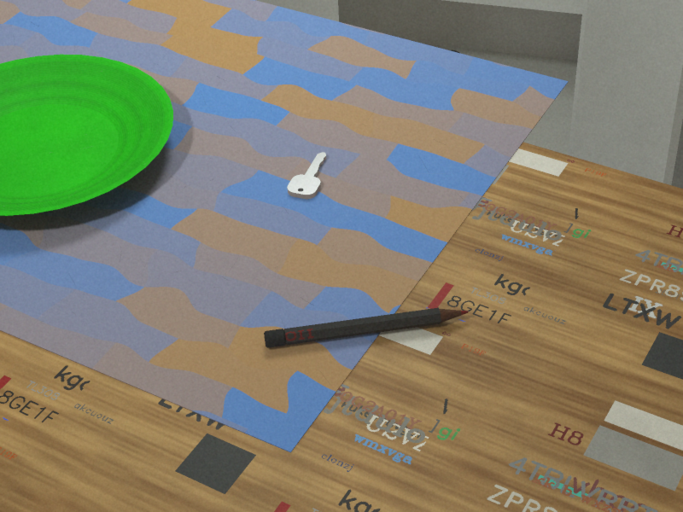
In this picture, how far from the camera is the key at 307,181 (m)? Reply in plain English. Around 0.845 metres.
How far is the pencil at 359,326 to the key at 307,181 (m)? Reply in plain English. roughly 0.149 metres
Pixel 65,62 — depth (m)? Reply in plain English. Roughly 0.940 metres.
